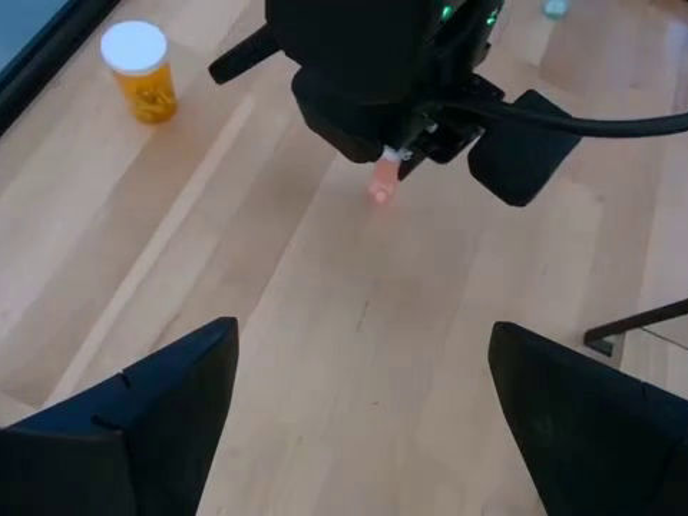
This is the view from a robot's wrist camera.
What's the camera's distance to the spot at pixel column 301, row 194 (cm)? Round it. Use a full sentence.

The distance from the camera to the spot at pixel column 301, row 194 comes out to 38 centimeters.

which is nearer, the spot at pixel column 68, row 227 or the spot at pixel column 154, row 386
Use a full sentence.

For the spot at pixel column 68, row 227 versus the spot at pixel column 154, row 386, closer to the camera is the spot at pixel column 154, row 386.

How far away from the viewer does the spot at pixel column 608, row 330 sit (cm)? Round it. Use a full sentence.

The depth of the spot at pixel column 608, row 330 is 35 centimeters.

Which is nearer to the camera, would you say: the spot at pixel column 376, row 201 or the spot at pixel column 413, row 96? Use a full sentence.

Of the spot at pixel column 376, row 201 and the spot at pixel column 413, row 96, the camera is closer to the spot at pixel column 413, row 96.

For this image, is the spot at pixel column 327, row 293 less than 19 centimeters away from the camera? Answer yes or no.

no

Find the real distance, not the image one, between the spot at pixel column 413, row 96 and the spot at pixel column 327, row 293. Answer in cm. Round it. Use a full sentence.

The distance separating the spot at pixel column 413, row 96 and the spot at pixel column 327, row 293 is roughly 18 centimeters.

